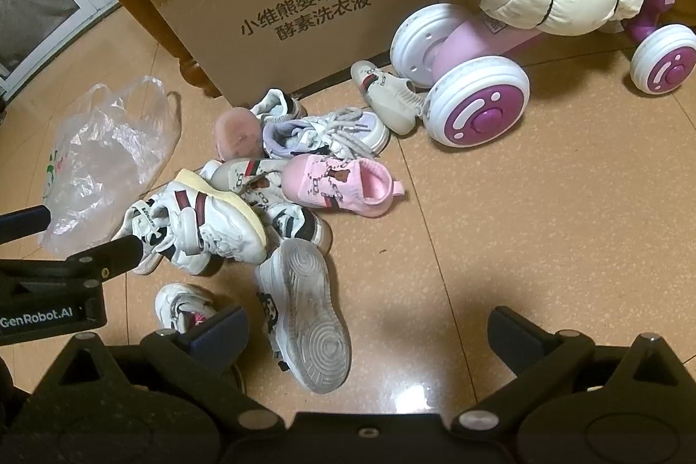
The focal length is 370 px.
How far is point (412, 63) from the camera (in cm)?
45.9
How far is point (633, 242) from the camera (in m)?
0.389
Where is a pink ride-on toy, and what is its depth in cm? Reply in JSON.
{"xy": [477, 49], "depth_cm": 37.9}
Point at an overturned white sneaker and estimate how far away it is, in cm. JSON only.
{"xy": [307, 317], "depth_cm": 38.0}
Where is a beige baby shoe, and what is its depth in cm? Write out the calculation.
Position in the image: (390, 96)
Edges: (371, 108), (404, 78)
Apparent span = sqrt((404 - 371)**2 + (108 - 78)**2) = 45 px
Physical span ~ 5.9 cm
Distance from the camera = focal length * physical span / apparent span = 370 * 5.9 / 45 = 48.5 cm
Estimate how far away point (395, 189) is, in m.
0.430
